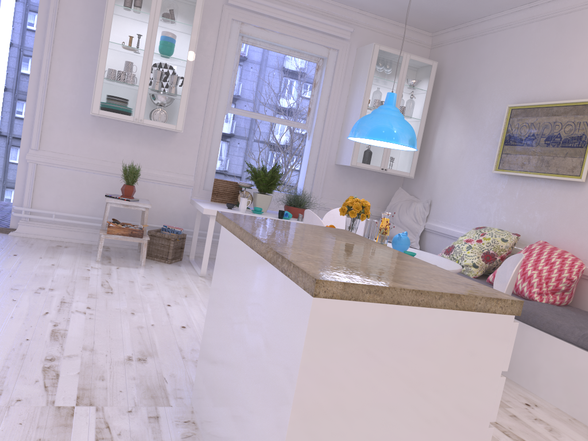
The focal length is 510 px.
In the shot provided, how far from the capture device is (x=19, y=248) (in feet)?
14.2

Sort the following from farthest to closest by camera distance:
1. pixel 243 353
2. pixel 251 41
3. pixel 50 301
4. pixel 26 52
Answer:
pixel 26 52
pixel 251 41
pixel 50 301
pixel 243 353

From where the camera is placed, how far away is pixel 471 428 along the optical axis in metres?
1.46

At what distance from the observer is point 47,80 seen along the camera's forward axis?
4.68 m

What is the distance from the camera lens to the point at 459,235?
508 centimetres

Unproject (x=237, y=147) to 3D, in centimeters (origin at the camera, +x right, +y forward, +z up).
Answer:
(-98, 881, 127)

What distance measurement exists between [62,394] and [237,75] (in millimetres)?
4055

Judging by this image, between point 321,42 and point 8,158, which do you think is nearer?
point 321,42

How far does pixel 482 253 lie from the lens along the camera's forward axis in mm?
4258

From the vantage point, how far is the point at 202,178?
5.35 m

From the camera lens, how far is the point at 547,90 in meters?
4.33

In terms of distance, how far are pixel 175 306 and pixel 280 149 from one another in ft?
13.9

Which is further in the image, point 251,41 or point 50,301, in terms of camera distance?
point 251,41

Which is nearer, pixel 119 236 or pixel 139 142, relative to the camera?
pixel 119 236

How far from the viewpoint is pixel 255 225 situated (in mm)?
2021

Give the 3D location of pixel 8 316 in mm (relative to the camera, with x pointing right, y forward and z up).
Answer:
(-1583, 2827, -531)

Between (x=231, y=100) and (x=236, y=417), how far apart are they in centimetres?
431

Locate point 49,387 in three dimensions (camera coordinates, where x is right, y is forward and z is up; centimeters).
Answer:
(-103, 214, -70)

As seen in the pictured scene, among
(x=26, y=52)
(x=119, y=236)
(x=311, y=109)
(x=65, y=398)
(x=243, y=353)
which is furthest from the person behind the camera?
(x=26, y=52)

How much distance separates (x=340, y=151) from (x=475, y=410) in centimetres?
448

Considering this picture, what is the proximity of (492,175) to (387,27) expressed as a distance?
2180 millimetres

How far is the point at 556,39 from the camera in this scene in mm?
4318

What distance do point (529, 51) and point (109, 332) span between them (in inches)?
165
